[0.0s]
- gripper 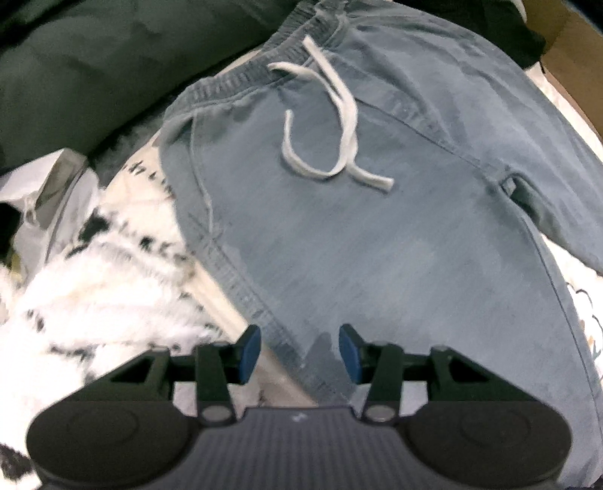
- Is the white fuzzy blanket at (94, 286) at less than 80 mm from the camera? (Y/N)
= N
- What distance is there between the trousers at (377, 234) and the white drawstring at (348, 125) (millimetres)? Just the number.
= 111
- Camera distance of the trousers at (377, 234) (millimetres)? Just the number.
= 233
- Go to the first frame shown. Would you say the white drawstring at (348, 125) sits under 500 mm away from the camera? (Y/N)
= Y
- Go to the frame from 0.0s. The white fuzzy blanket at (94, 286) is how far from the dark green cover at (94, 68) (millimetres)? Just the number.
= 229
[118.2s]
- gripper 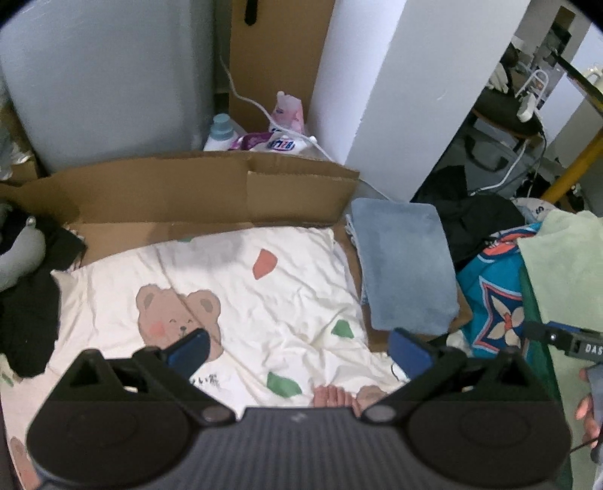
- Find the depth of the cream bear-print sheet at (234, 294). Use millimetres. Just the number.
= 617
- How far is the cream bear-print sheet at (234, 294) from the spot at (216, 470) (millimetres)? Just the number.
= 594
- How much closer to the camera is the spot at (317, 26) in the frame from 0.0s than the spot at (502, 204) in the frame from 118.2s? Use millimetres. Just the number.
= 501
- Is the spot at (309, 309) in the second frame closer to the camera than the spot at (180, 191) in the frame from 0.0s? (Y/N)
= N
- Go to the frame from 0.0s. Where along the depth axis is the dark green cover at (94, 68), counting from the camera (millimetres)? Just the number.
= 177
